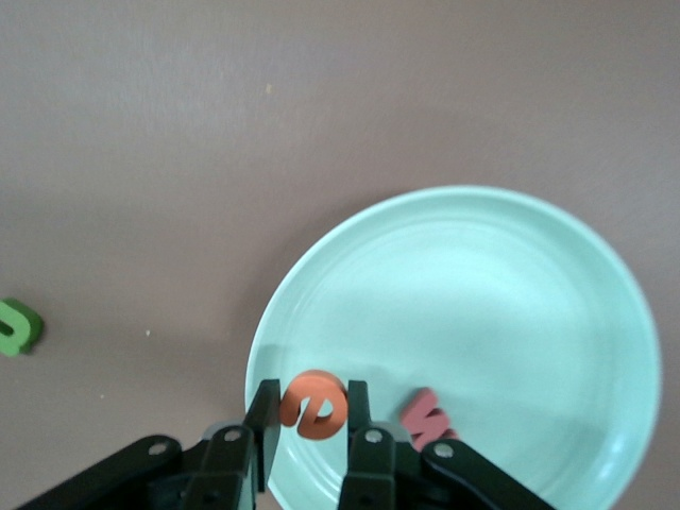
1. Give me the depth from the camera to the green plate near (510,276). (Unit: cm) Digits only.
20.7
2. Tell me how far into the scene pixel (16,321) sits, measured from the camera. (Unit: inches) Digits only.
8.1
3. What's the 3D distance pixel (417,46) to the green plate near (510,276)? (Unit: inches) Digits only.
4.9
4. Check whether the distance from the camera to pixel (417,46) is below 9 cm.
No.
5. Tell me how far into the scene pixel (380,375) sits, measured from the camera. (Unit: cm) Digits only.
21.4
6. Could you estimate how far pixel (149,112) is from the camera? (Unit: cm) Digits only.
20.1
